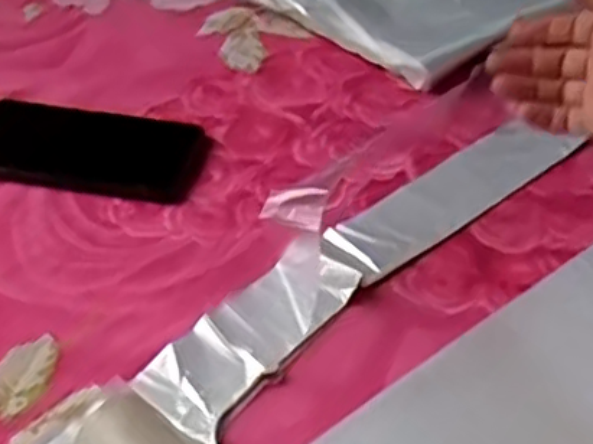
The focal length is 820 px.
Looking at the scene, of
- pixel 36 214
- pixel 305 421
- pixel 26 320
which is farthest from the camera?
pixel 36 214

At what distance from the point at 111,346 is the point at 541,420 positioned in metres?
0.232

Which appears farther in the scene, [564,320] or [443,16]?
[443,16]

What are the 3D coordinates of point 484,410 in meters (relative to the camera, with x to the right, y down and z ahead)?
(0.097, 0.097, 0.423)

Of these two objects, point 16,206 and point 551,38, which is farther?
point 16,206

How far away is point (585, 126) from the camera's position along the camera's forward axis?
43.1 cm

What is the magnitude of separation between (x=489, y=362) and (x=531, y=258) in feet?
0.282

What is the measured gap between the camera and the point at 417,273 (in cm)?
49.3

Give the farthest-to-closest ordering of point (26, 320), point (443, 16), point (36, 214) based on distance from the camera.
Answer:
point (443, 16) → point (36, 214) → point (26, 320)

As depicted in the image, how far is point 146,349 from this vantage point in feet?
1.479

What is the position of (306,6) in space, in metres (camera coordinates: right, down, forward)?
(0.008, -0.177, 0.678)

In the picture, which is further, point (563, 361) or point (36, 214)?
point (36, 214)

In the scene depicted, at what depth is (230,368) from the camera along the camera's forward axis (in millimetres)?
436

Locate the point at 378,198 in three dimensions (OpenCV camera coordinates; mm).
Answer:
(55, -16, 547)

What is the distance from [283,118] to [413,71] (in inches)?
4.15

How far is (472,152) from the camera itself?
57.3cm

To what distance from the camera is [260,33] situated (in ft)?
2.259

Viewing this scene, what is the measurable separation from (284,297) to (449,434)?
0.120 meters

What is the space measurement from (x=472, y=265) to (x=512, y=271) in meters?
0.024

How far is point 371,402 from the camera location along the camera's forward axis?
0.424 meters

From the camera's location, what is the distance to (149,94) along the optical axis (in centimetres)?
63.2

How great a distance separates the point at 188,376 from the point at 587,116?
25.0 cm

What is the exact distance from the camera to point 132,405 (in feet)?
1.255
